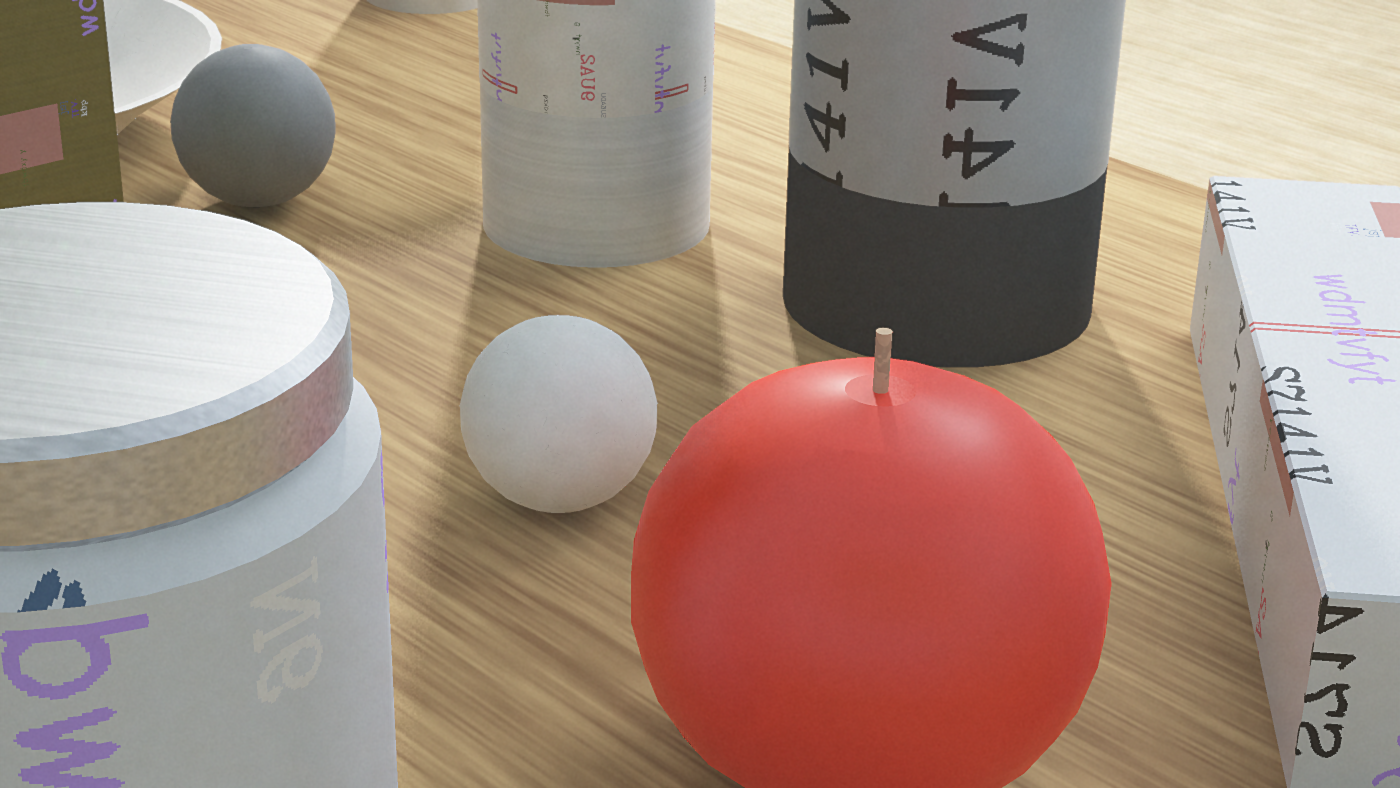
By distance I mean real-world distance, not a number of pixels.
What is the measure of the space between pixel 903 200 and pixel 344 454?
9.47 inches

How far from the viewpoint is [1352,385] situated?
0.43m

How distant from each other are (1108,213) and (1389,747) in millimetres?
263

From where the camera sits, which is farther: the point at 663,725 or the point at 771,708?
the point at 663,725

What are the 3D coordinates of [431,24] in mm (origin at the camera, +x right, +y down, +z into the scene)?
(-89, -122, 752)

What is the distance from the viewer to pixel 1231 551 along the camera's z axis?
45.5cm

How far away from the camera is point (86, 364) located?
0.913 feet

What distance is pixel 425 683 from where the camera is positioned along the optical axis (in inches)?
16.04

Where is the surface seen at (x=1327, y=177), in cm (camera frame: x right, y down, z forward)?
(69.9, -24.1, 253.2)

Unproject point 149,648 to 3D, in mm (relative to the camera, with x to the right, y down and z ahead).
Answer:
(-66, 30, 272)

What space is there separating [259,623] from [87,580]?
0.90 inches

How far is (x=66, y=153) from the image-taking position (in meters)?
0.50

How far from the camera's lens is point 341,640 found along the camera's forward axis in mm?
296

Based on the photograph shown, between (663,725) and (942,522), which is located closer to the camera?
(942,522)

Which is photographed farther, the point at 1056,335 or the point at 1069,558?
the point at 1056,335

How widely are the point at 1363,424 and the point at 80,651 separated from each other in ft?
0.81

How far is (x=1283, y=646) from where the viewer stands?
395 mm

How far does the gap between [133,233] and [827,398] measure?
0.355ft

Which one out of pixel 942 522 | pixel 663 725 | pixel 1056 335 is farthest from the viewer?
pixel 1056 335

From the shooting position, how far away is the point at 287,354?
28.2 centimetres

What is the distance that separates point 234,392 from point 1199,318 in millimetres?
311

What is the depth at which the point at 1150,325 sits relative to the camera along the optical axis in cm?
55.1

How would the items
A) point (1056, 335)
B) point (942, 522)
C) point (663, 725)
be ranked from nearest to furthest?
1. point (942, 522)
2. point (663, 725)
3. point (1056, 335)
